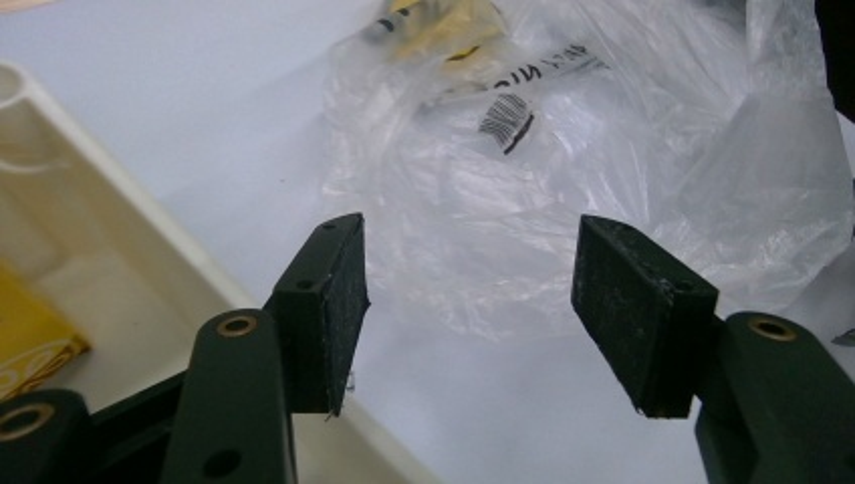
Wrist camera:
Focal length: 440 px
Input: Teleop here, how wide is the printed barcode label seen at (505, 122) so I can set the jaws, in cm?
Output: ~2.5 cm.
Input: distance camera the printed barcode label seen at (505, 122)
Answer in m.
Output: ~0.256 m.
